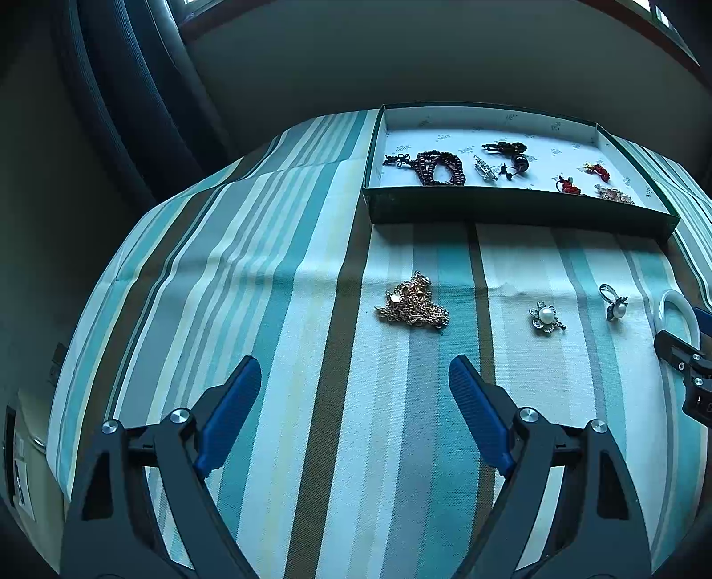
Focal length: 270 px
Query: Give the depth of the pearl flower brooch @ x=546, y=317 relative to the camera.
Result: 13.7 centimetres
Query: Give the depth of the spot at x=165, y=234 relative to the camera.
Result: 30.2 centimetres
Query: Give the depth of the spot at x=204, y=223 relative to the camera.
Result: 28.9 centimetres
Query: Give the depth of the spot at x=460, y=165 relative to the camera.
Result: 23.2 centimetres
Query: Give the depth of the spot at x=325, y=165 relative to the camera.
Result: 30.4 centimetres
